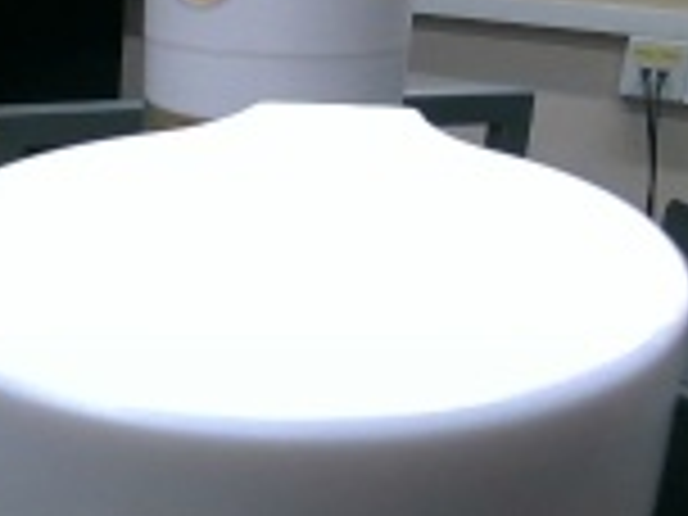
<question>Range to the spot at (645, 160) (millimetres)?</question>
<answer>~1561 mm</answer>
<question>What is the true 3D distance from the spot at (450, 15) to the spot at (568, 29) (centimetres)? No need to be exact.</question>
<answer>~18 cm</answer>
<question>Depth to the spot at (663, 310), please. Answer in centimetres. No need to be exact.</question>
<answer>~7 cm</answer>
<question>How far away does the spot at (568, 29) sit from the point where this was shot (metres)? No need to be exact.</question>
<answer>~1.54 m</answer>
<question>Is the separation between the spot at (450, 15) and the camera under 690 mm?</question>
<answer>no</answer>
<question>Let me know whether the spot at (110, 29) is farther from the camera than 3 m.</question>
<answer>no</answer>
